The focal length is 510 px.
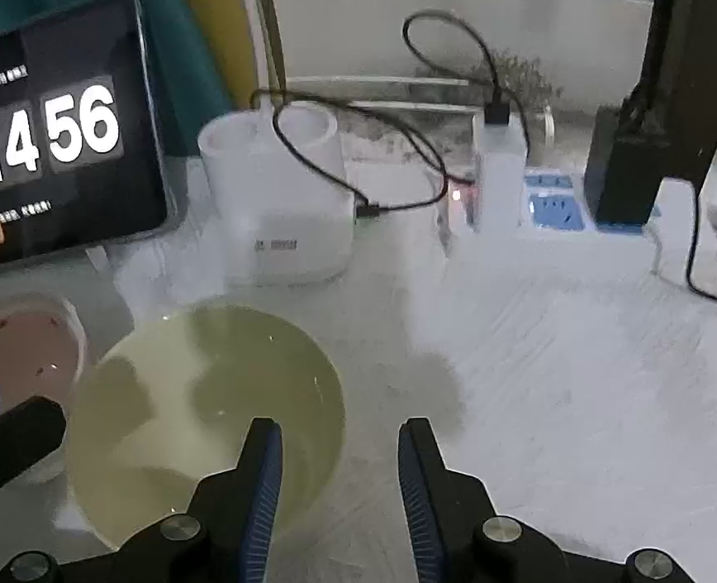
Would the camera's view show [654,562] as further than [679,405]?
No

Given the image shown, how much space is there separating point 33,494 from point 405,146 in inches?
13.38

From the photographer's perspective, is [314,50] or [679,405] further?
[314,50]

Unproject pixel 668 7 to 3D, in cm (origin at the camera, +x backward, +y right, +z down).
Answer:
(-32.5, 26.7, -24.1)

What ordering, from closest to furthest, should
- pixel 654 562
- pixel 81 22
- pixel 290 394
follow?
pixel 654 562, pixel 290 394, pixel 81 22

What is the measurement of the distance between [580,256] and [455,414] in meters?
0.13

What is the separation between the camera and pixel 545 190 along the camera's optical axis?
0.32 metres

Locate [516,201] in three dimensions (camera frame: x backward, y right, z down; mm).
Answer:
(-276, 90, -51)

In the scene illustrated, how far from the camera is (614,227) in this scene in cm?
28.9

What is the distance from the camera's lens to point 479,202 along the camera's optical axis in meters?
0.28

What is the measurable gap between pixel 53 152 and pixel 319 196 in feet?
0.64

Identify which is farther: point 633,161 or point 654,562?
point 633,161

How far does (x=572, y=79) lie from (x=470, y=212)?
1613 mm

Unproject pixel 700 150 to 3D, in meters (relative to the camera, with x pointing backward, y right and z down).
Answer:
(-0.381, 0.318, -0.131)

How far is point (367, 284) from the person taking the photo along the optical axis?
0.31m

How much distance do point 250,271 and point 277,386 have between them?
0.347ft

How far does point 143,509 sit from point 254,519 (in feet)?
0.49

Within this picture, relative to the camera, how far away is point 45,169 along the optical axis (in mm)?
308

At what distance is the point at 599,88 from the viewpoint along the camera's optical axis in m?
1.58

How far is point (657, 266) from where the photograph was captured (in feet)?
0.95

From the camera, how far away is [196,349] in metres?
0.23

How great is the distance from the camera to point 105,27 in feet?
0.92

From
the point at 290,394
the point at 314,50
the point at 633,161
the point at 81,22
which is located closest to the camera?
the point at 290,394
